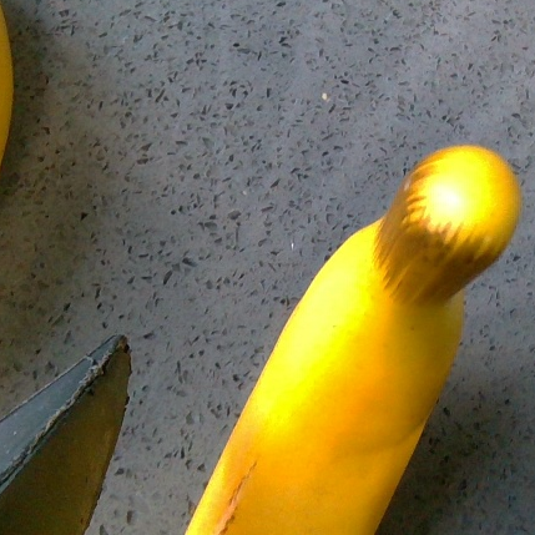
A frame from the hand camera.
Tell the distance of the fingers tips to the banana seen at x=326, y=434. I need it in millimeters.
17 mm.

